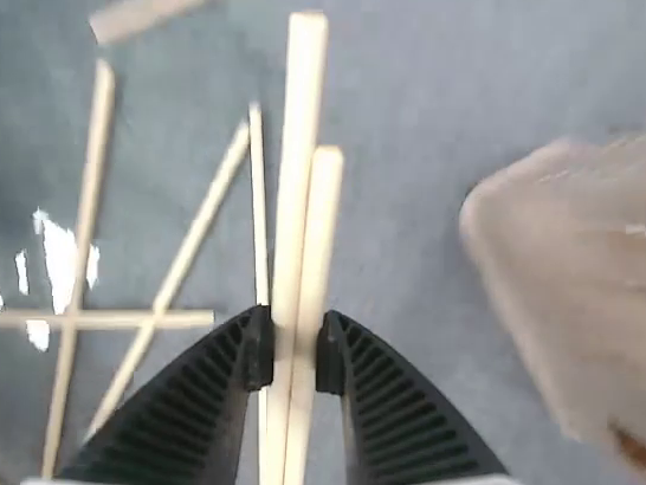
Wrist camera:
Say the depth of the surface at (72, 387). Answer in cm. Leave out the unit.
26.1
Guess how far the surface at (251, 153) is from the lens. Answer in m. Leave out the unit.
0.251
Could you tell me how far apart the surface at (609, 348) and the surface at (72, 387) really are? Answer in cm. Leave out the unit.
23.4
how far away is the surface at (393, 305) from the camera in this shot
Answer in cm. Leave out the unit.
26.5
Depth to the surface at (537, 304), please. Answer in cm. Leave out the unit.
22.5
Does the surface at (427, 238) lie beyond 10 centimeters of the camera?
Yep.
